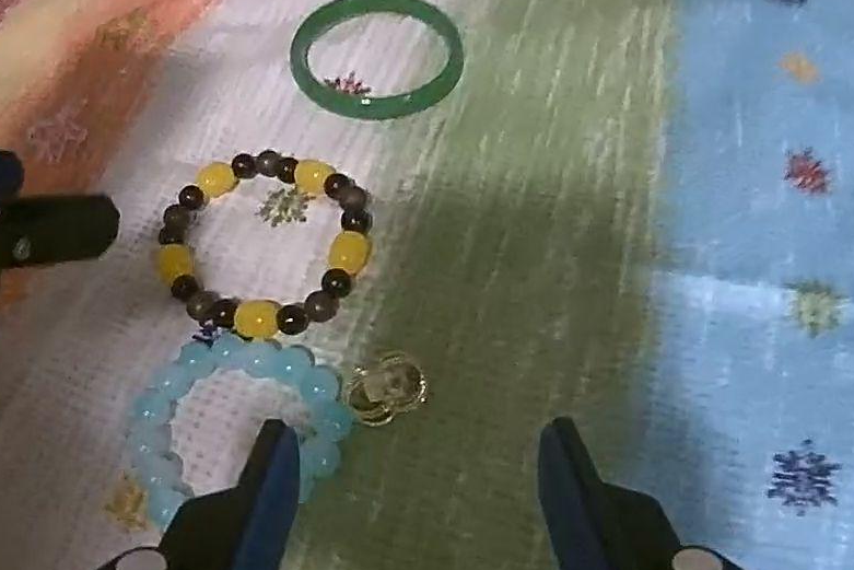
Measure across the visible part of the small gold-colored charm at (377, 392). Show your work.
Actual size ≈ 2.4 cm
Endpoints: (350, 407), (420, 369)
Apparent size = √((420 − 350)² + (407 − 369)²) = 80 px
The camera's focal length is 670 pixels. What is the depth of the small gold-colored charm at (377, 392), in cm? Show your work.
Depth = focal length × actual size ÷ apparent size = 670 × 2.4 ÷ 80 = 20.1 cm
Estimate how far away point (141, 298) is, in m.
0.222
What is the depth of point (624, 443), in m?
0.183
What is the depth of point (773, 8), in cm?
28.1
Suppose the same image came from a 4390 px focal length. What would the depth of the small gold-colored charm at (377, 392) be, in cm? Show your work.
Depth = focal length × actual size ÷ apparent size = 4390 × 2.4 ÷ 80 = 131.7 cm
